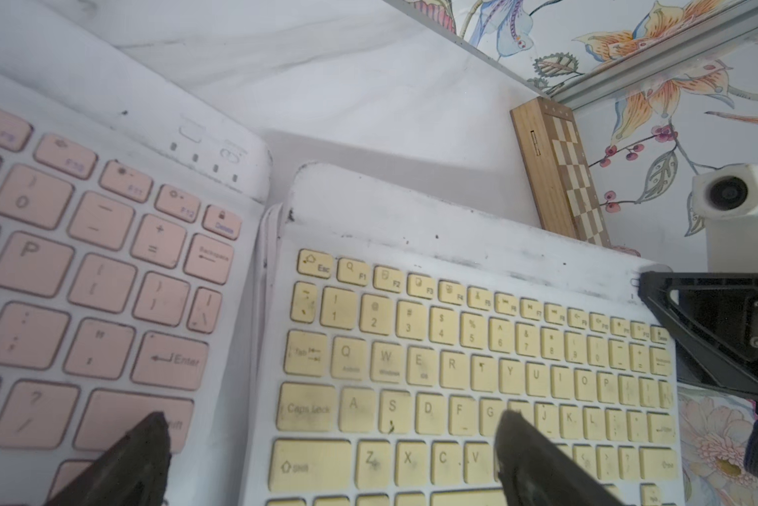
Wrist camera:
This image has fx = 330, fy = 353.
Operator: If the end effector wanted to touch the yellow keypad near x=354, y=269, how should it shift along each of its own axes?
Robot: I'd say 8mm to the right, 18mm up and 53mm forward.
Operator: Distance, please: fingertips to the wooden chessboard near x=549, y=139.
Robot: About 362mm straight-line.
